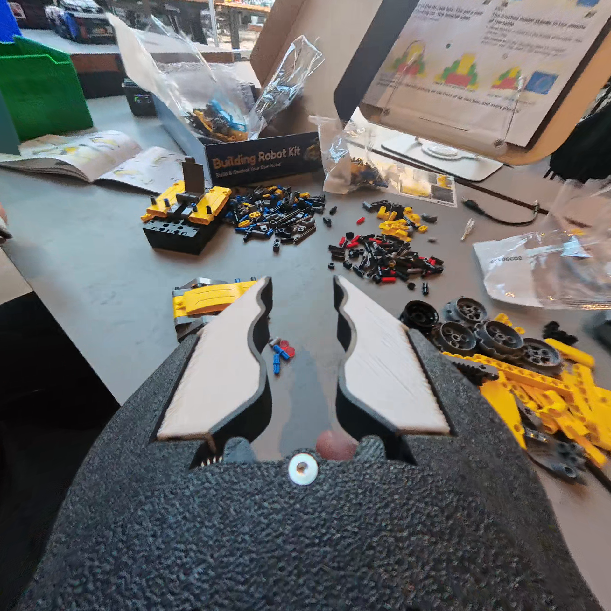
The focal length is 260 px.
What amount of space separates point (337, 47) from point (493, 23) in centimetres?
23.9

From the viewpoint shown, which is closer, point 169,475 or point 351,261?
point 169,475

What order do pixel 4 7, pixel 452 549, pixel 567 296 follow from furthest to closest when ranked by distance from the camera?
pixel 4 7 → pixel 567 296 → pixel 452 549

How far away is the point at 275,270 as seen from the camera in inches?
11.12

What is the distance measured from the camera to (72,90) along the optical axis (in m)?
0.449

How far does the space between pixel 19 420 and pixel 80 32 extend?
947 mm

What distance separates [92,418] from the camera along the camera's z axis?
12.37 inches

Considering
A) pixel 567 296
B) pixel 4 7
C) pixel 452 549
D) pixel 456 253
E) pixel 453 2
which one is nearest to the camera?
pixel 452 549

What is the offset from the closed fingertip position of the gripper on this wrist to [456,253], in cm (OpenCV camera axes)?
(19.3, -5.2, 17.6)

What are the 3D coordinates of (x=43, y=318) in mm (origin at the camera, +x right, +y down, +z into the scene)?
(-356, 18, 348)

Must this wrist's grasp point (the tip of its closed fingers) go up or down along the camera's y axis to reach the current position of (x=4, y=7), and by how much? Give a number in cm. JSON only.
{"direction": "up", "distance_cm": 59.1}

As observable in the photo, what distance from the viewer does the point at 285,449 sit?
6.72 inches

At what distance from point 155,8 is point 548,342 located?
3928 mm

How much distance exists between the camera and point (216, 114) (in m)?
0.453

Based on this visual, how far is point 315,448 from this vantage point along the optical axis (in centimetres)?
17.2

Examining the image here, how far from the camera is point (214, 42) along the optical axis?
2451mm

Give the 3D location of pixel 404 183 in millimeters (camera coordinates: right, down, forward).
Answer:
(175, -214, 451)

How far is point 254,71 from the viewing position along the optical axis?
0.564 metres

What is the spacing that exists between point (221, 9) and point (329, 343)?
5747 mm

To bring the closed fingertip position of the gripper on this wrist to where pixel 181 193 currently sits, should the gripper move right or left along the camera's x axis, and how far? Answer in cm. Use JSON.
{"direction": "left", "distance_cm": 14.1}

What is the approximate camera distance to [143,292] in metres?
0.246

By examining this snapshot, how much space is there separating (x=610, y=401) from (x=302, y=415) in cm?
24.3

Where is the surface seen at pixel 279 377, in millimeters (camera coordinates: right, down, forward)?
(-21, 57, 203)

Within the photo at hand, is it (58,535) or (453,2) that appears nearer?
(58,535)

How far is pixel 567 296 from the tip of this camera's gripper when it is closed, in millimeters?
288

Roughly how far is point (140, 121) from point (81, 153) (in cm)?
24.8
